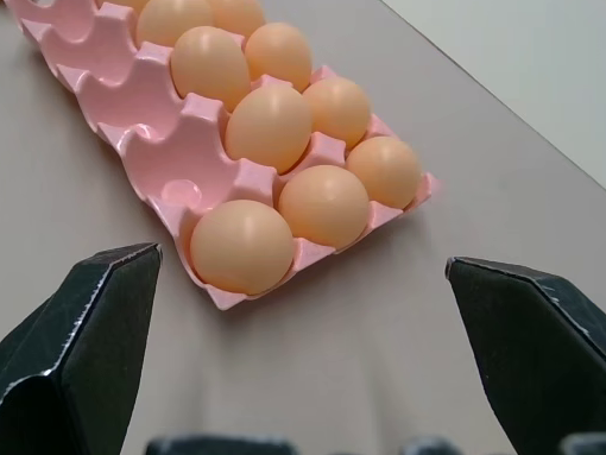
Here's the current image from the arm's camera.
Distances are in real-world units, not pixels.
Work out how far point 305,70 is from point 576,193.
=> The Euclidean distance from point 305,70 to point 576,193 measures 197 millimetres.
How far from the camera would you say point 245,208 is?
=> Looking through the camera, point 245,208 is about 188 millimetres away.
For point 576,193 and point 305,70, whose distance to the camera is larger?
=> Of point 576,193 and point 305,70, the one farther from the camera is point 576,193.
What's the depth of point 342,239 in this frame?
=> Point 342,239 has a depth from the camera of 206 millimetres.
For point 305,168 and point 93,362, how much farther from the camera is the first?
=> From the viewpoint, point 305,168 is farther than point 93,362 by approximately 167 millimetres.
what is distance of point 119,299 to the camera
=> The range from the camera to point 119,299 is 73 millimetres.
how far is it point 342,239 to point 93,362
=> The distance from point 342,239 to point 93,362 is 151 millimetres.
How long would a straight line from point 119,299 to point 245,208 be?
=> Measured point to point, point 119,299 and point 245,208 are 117 millimetres apart.
